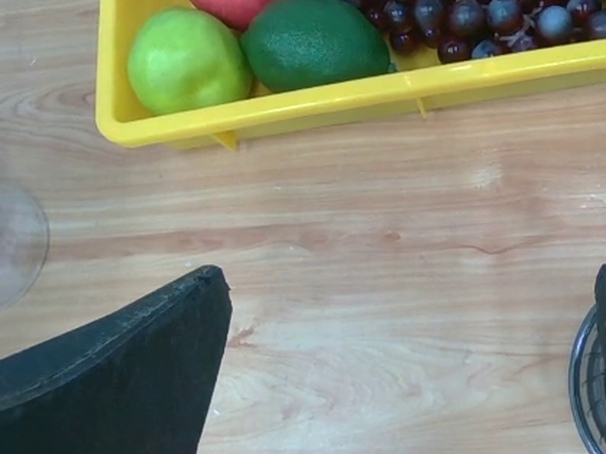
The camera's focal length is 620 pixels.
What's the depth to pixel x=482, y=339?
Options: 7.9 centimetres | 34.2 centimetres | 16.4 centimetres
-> 34.2 centimetres
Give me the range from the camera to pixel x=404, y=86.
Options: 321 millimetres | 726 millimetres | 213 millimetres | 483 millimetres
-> 321 millimetres
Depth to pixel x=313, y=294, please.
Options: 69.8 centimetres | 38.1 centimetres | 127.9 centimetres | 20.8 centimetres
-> 38.1 centimetres
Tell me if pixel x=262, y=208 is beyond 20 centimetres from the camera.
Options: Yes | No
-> Yes
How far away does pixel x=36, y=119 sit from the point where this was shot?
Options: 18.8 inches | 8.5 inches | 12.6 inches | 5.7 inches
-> 18.8 inches
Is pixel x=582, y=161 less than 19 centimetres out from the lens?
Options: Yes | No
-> No
